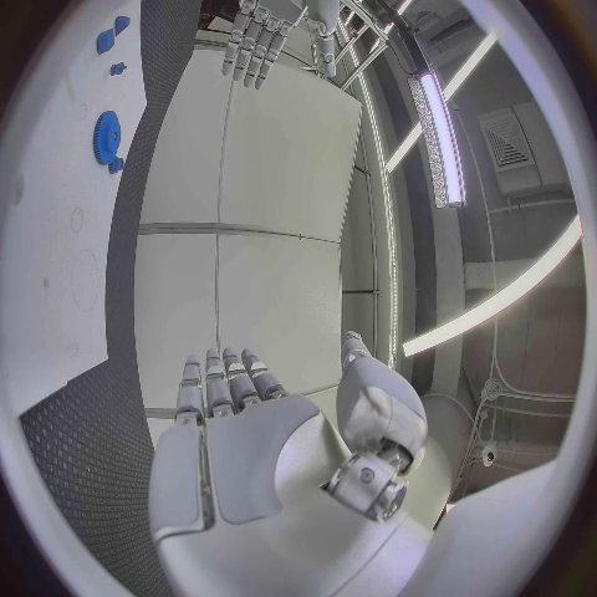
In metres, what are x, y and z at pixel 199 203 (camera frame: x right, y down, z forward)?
(-0.560, -0.451, 0.851)

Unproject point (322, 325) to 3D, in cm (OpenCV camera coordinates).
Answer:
(23.1, 17.5, 129.6)

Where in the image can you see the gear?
(107, 134)

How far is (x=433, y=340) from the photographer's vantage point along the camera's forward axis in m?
1.16

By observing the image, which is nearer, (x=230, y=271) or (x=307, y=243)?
(x=230, y=271)

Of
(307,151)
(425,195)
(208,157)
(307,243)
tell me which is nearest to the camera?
(208,157)

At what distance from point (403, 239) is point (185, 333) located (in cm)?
249.6

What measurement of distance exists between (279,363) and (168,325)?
743mm

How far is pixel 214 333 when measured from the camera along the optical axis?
940mm

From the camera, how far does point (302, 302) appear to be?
121.9cm

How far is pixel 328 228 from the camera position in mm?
1304

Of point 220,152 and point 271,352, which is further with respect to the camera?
point 271,352

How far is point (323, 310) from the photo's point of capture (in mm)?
1303

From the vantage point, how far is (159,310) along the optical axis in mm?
786

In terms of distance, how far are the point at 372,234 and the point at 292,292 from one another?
1.62m

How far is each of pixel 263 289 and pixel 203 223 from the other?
512 mm

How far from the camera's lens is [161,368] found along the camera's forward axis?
0.77m

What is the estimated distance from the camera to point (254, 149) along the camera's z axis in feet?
2.79
